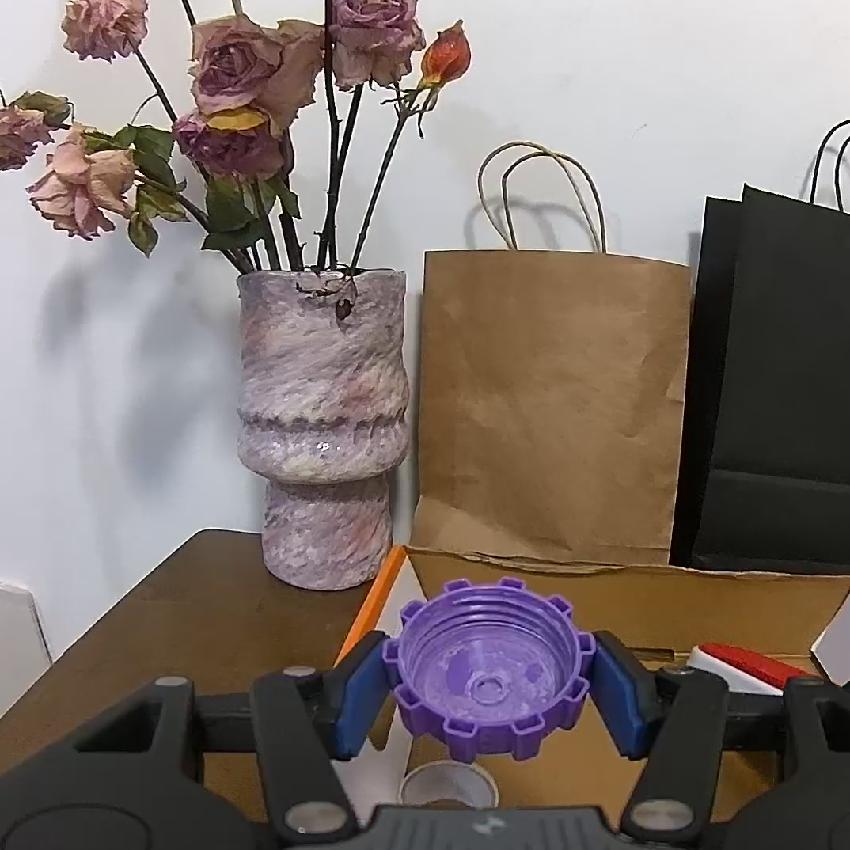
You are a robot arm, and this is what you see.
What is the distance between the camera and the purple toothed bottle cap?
14.7 centimeters.
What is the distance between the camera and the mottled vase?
37.0 centimeters.
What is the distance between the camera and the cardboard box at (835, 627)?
36.6 centimeters.
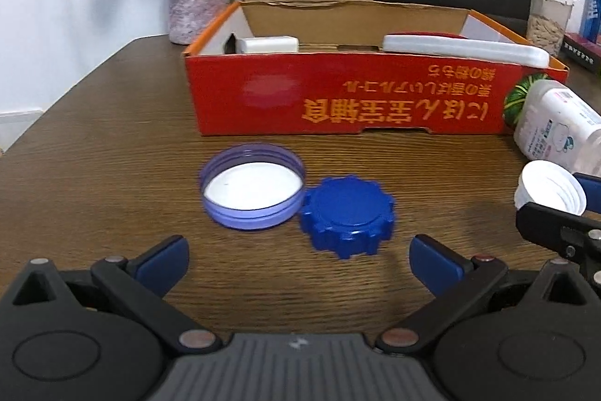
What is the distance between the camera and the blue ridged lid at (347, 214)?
17.8 centimeters.
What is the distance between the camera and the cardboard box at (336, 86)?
24.7 centimeters.
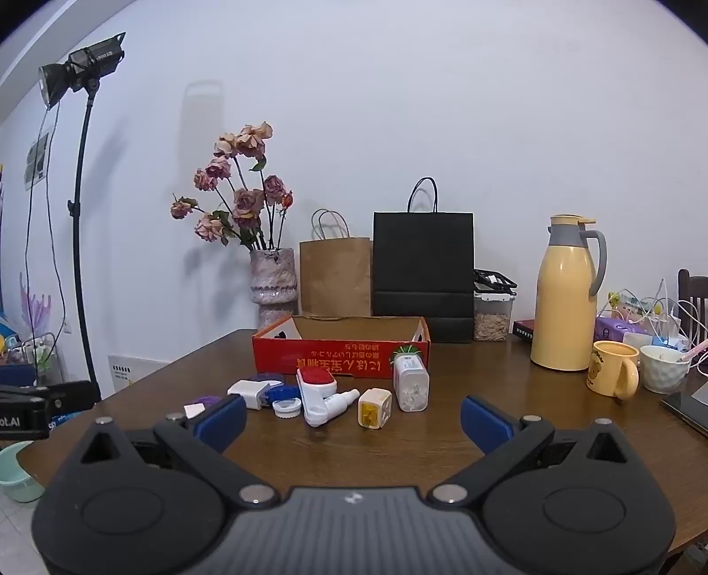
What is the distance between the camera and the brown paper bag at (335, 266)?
86.8 centimeters.
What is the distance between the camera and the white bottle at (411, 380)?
44.1 centimeters.
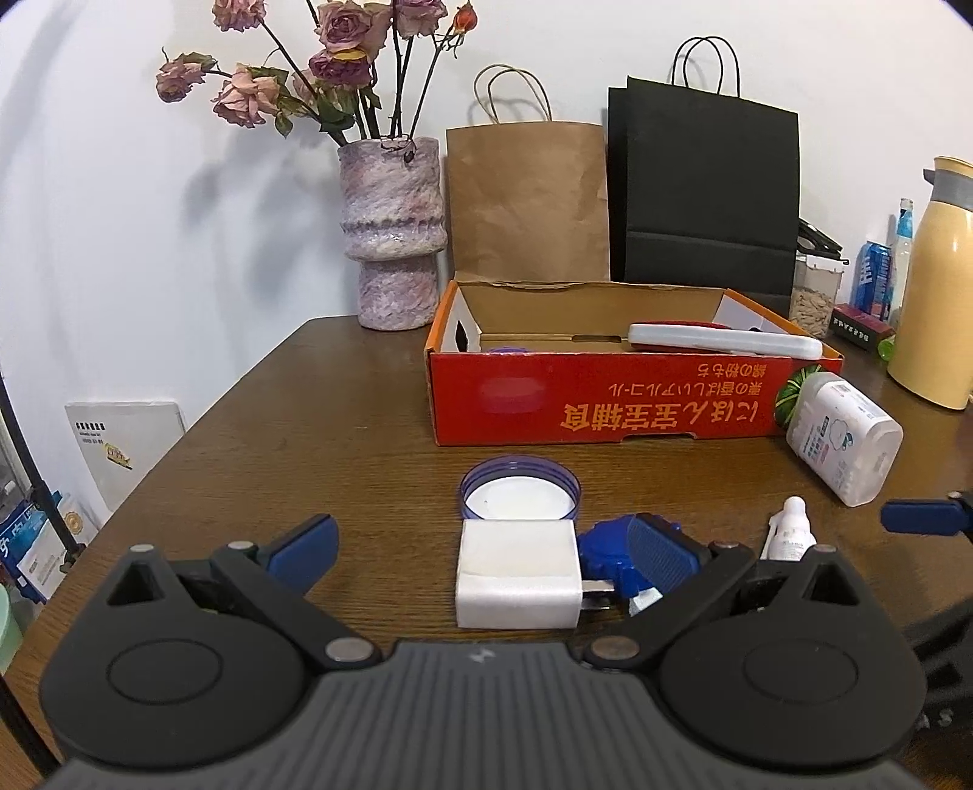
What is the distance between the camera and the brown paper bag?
51.6 centimeters.
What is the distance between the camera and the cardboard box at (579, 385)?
28.8 centimeters.
